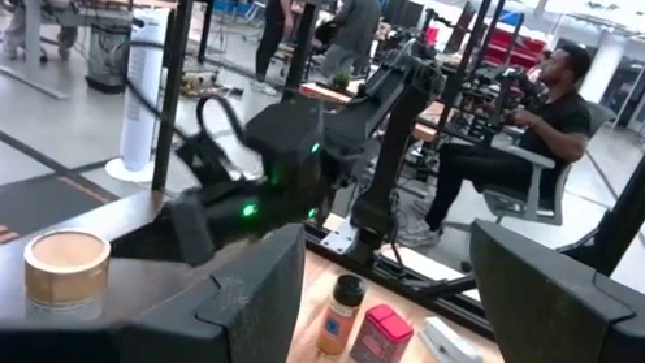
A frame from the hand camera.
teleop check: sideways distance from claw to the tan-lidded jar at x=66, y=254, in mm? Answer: Something like 248 mm left.
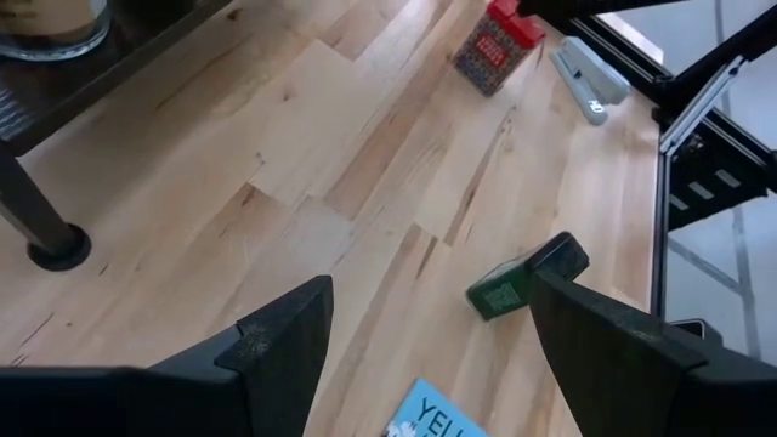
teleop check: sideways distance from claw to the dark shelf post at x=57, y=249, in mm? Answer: Something like 204 mm left.
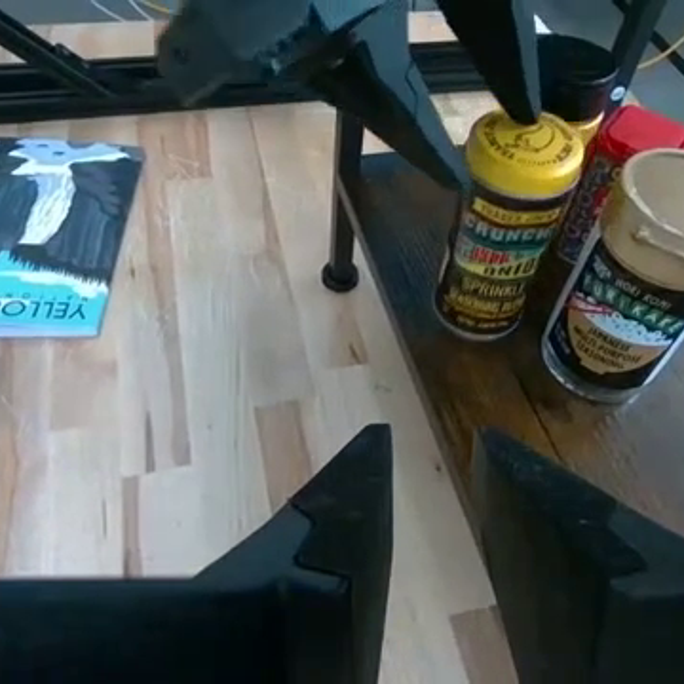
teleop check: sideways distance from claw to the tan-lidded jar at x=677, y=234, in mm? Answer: Something like 100 mm right.
